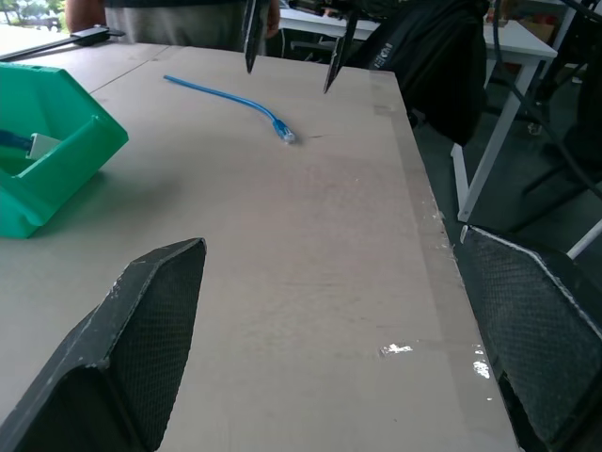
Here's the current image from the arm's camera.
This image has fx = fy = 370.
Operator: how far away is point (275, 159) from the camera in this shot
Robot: Approximately 355 mm.
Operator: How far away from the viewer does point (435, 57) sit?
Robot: Approximately 919 mm.
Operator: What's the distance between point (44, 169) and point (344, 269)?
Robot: Approximately 202 mm.
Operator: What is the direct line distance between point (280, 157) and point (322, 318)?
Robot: Approximately 196 mm.
